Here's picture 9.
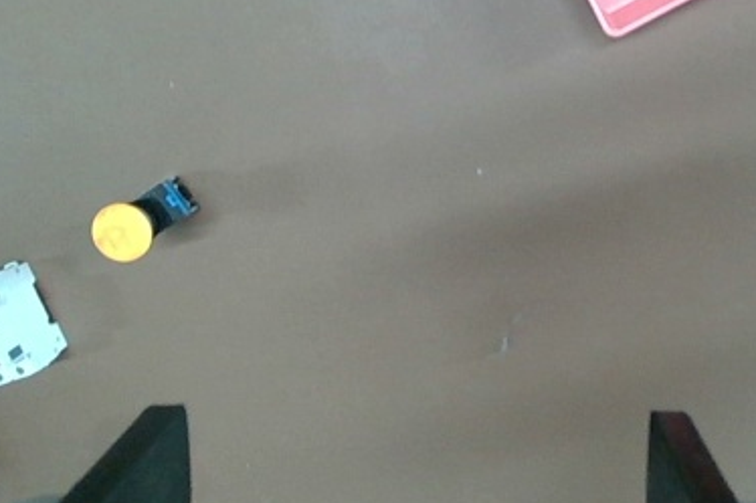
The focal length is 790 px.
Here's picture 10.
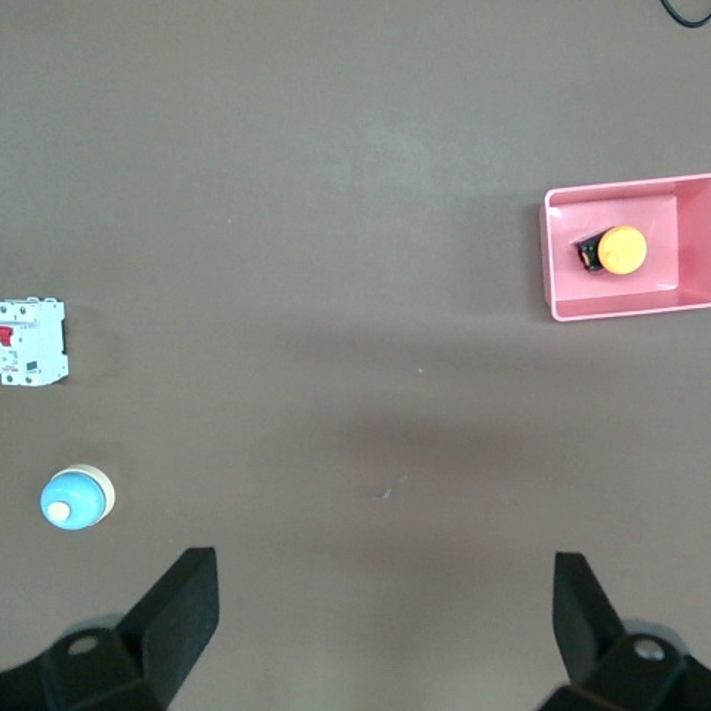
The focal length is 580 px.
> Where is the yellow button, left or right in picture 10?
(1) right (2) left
1
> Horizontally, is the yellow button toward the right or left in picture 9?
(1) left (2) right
1
